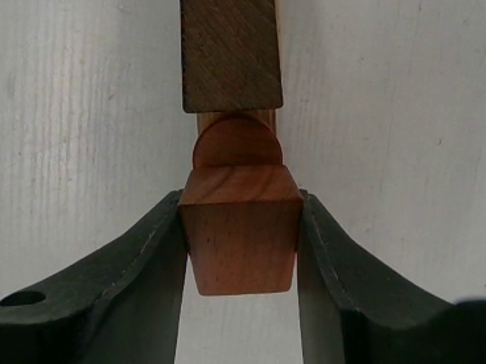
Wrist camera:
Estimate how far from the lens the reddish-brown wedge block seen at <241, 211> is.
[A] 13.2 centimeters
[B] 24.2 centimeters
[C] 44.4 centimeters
A
